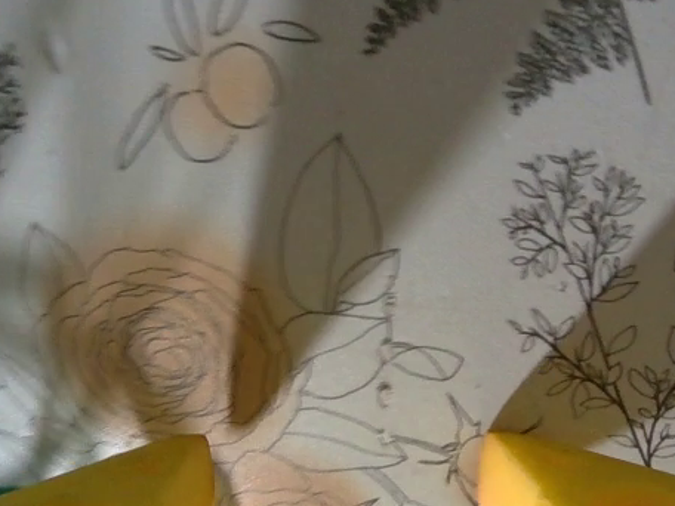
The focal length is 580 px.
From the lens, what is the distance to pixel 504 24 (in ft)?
0.22

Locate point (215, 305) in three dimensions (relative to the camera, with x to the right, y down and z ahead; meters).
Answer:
(-0.018, 0.008, 0.086)

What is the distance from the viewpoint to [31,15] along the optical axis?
0.236ft

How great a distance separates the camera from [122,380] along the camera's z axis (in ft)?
0.30

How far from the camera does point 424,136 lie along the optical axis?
0.241 feet

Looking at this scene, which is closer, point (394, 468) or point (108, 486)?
point (108, 486)

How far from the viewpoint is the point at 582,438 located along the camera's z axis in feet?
0.29

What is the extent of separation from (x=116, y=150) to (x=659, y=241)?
0.242 feet

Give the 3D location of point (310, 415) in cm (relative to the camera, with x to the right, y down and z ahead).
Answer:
(-0.4, 2.6, 9.2)

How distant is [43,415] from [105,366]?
1.6 cm

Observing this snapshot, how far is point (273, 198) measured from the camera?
7.8cm

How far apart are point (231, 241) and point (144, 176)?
0.58 inches

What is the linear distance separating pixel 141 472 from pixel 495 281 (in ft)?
0.18

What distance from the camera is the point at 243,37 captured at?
0.07 meters

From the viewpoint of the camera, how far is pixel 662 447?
8.8cm

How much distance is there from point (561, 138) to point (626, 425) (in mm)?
46

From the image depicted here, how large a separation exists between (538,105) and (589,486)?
48 mm

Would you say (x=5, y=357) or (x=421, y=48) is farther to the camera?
(x=5, y=357)

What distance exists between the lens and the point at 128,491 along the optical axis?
73mm

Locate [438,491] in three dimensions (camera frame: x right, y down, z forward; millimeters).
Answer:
(17, 39, 96)

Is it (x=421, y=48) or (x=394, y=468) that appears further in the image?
(x=394, y=468)
